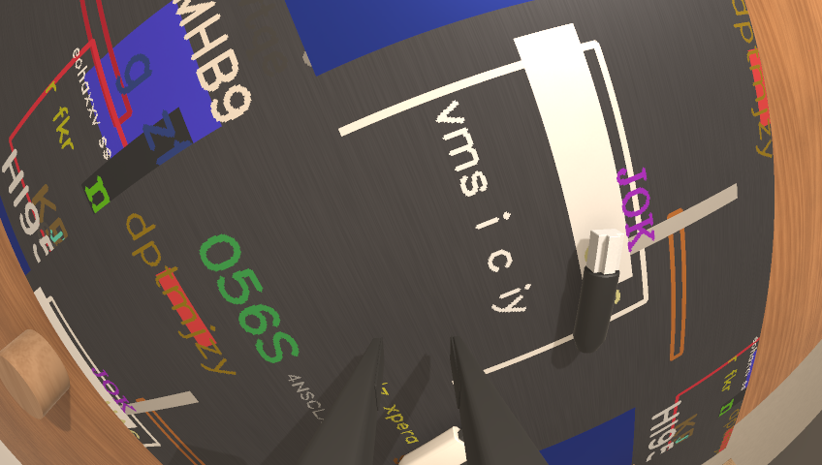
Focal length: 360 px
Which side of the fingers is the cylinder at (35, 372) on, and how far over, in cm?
left by 22.8
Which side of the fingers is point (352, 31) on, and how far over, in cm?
left by 2.1
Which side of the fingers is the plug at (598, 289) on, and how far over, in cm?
right by 6.8
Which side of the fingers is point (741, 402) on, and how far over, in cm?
right by 25.9
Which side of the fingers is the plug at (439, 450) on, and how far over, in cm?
right by 1.1
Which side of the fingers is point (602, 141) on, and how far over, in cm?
right by 6.8
